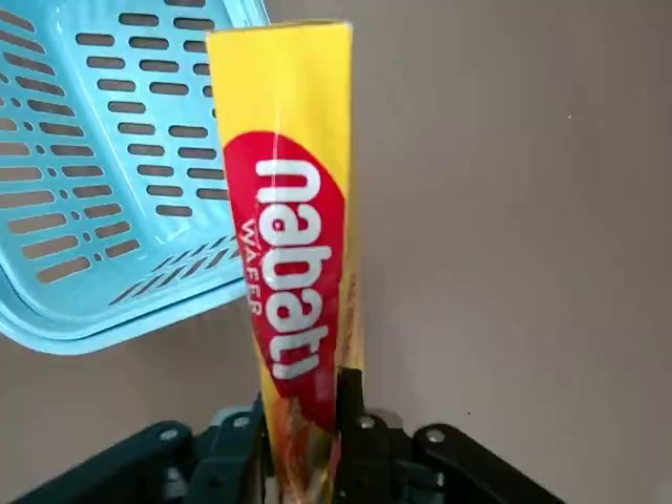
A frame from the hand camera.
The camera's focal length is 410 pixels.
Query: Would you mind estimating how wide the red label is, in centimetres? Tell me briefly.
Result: It's about 2.1 centimeters across.
